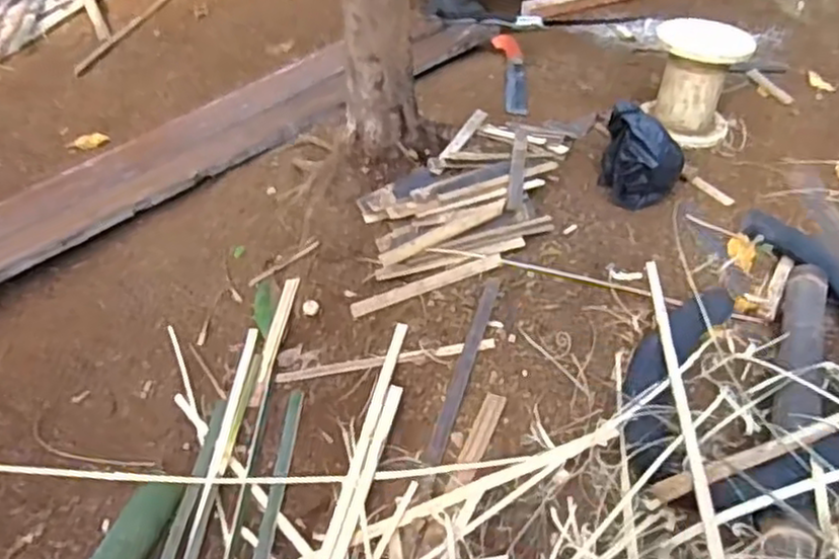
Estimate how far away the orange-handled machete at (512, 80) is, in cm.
170.3
